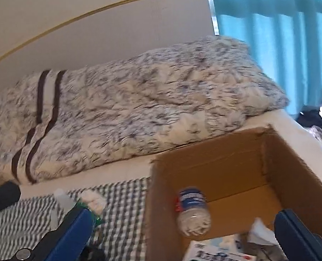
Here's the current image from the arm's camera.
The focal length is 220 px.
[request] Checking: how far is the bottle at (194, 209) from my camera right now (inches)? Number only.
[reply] 14.4
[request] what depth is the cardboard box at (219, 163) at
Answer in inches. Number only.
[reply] 15.7
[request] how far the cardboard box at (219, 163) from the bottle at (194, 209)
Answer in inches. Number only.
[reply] 3.9
